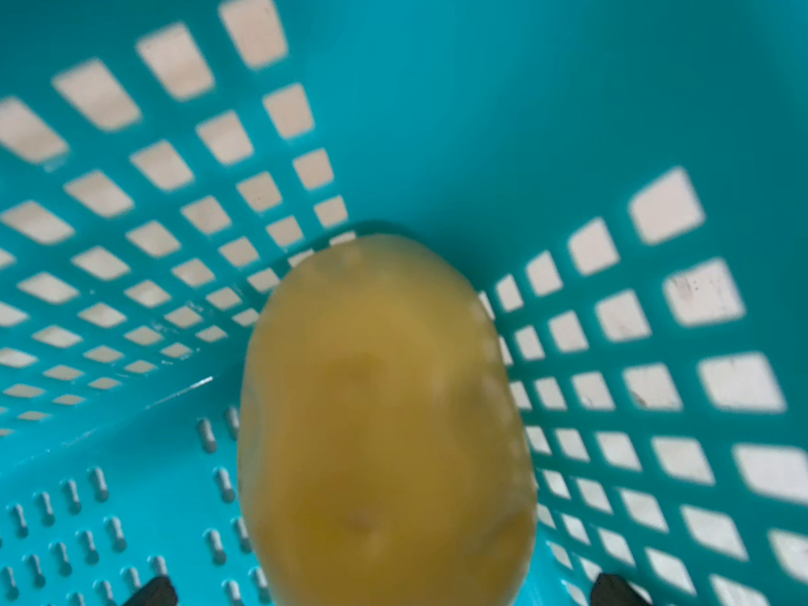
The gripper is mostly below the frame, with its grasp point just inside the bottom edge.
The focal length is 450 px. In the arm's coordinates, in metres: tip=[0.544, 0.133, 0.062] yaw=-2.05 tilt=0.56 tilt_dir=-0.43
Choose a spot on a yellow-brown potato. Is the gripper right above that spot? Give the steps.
Yellow-brown potato: at (388, 444)
Where the gripper would land: (380, 602)
Offset right in the image ~ 0.003 m
Offset up in the image ~ 0.032 m
Image right, in the arm's axes = (cos(yaw), sin(yaw)) = (cos(-2.05), sin(-2.05)) = (-0.461, -0.887)
Image up, in the arm's axes = (-sin(yaw), cos(yaw)) = (0.887, -0.461)
Move = offset right * image right + offset up * image up = 0.003 * (-0.461, -0.887) + 0.032 * (0.887, -0.461) = (0.027, -0.017) m
Goal = tip + move = (0.544, 0.133) + (0.027, -0.017) = (0.571, 0.116) m
Distance to move = sqrt(0.027**2 + (-0.017)**2) = 0.032 m
Lined up (within 0.02 m)? 0.032 >= 0.02, so no
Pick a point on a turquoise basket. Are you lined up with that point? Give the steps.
Turquoise basket: at (7, 236)
Where the gripper would land: (380, 602)
Offset right in the image ~ -0.056 m
Offset up in the image ~ 0.064 m
Image right, in the arm's axes = (cos(yaw), sin(yaw)) = (cos(-2.05), sin(-2.05)) = (-0.461, -0.887)
Image up, in the arm's axes = (-sin(yaw), cos(yaw)) = (0.887, -0.461)
Move = offset right * image right + offset up * image up = -0.056 * (-0.461, -0.887) + 0.064 * (0.887, -0.461) = (0.083, 0.020) m
Goal = tip + move = (0.544, 0.133) + (0.083, 0.020) = (0.627, 0.153) m
Distance to move = sqrt(0.083**2 + 0.020**2) = 0.085 m
Lined up (within 0.02 m)? 0.085 >= 0.02, so no
